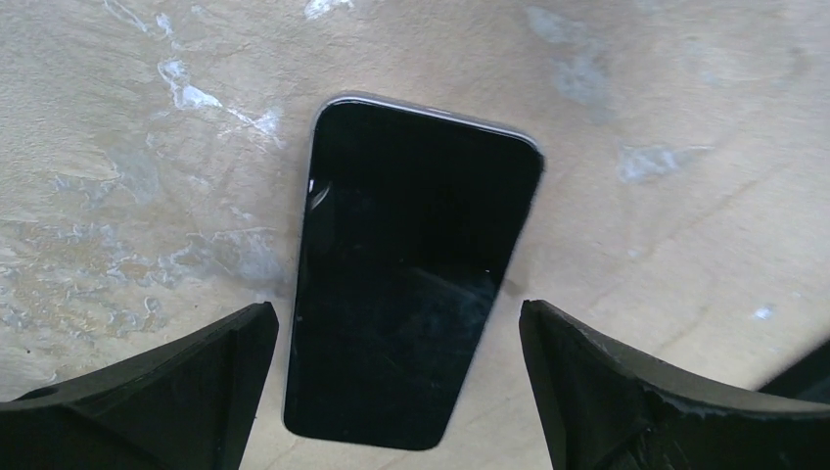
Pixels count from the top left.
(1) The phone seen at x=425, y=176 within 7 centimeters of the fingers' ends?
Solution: yes
